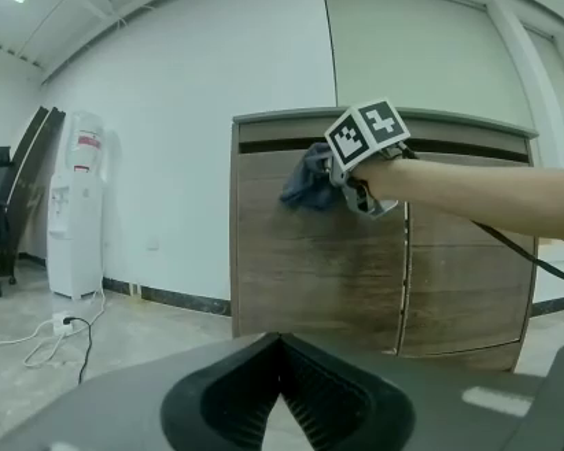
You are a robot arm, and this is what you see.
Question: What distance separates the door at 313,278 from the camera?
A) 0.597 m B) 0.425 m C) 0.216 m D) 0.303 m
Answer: B

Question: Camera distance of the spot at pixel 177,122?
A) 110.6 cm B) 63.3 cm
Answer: A

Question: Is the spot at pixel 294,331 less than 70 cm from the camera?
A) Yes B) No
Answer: A

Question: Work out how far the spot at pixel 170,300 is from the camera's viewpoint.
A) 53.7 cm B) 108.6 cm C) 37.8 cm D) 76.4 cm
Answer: B

